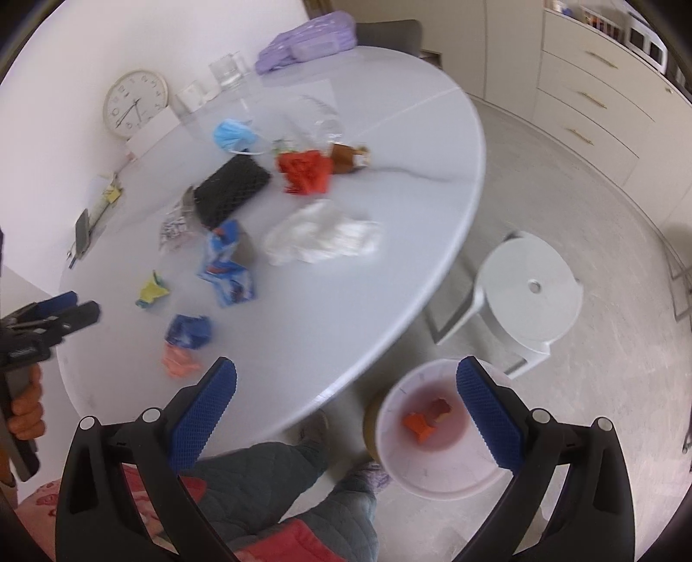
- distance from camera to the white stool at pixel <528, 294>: 50.2 cm
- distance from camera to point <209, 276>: 25.7 cm
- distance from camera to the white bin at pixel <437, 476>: 39.0 cm
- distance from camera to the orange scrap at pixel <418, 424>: 54.3 cm
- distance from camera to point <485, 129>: 133.6 cm
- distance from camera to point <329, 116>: 29.4 cm
